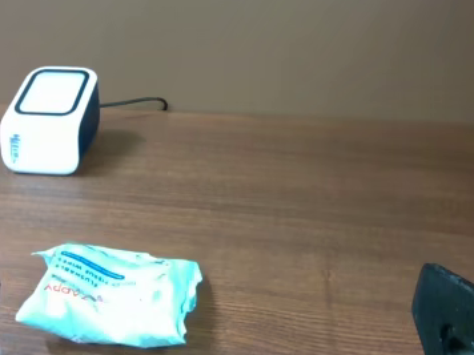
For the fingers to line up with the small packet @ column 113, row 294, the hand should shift 0.063 m to the left.
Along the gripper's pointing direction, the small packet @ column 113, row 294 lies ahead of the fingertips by 0.143 m.
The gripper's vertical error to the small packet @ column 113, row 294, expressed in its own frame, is 0.152 m down.
